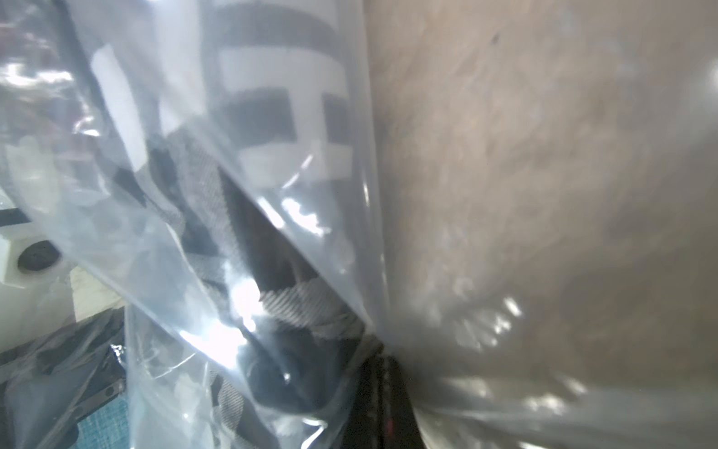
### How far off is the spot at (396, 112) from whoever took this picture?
~6.3 centimeters

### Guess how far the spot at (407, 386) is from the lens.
~9.3 centimeters

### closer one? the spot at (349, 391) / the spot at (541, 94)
The spot at (541, 94)

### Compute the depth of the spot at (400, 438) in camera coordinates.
~6.7 centimeters

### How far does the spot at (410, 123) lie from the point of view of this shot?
~6.2 centimeters

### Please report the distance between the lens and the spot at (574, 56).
~4.5 centimeters

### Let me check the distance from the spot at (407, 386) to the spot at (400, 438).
~2.7 centimeters

